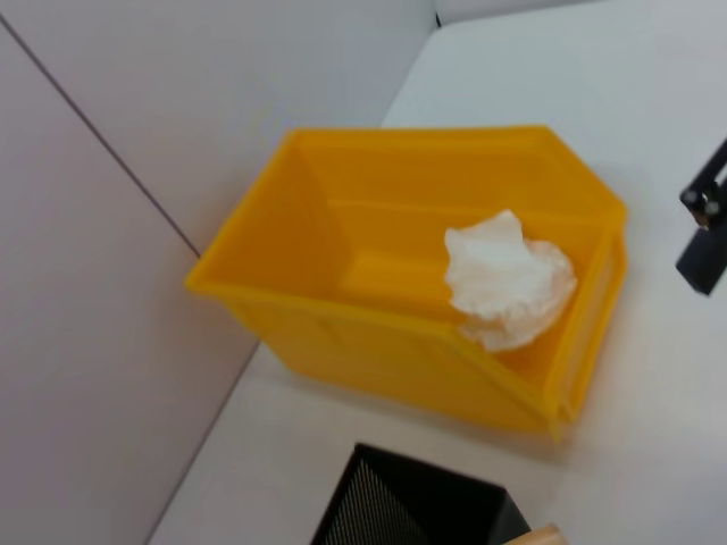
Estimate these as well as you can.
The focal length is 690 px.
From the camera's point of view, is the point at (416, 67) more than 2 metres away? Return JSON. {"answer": false}
